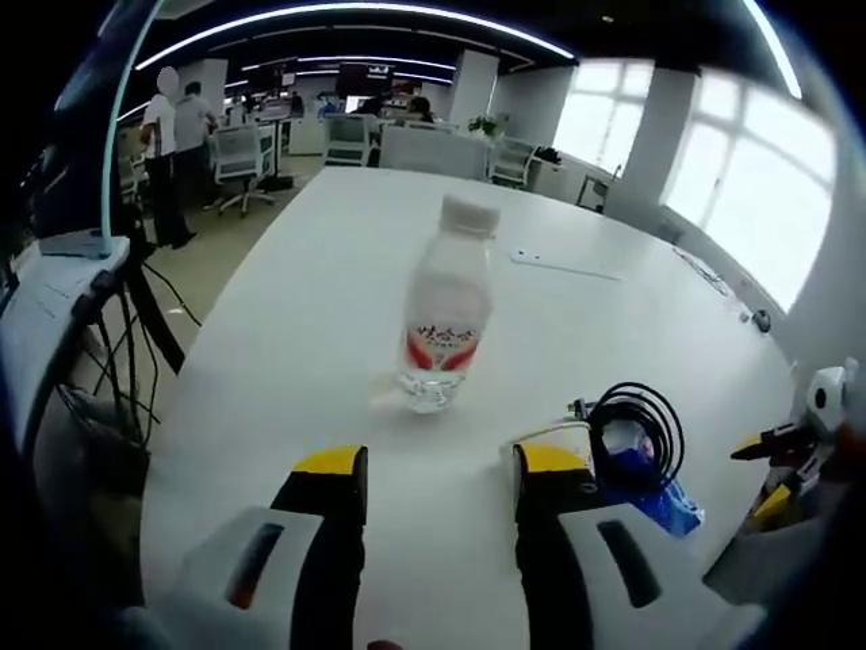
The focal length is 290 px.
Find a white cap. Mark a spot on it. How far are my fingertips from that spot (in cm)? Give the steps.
Where the fingertips would meet: at (436, 434), depth ≈ 12.4 cm
White cap: at (464, 217), depth ≈ 13.5 cm
Ahead = object depth − fingertip depth = 13.5 − 12.4 = 1.1 cm
Right of the fingertips ≈ 1.4 cm
Down from the fingertips ≈ -10.3 cm
Distance = √(ahead² + right² + down²) = √(1.1² + 1.4² + (-10.3)²) = 10.5 cm
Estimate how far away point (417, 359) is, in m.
0.188
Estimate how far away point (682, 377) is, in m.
0.342
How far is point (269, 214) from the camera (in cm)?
213.9
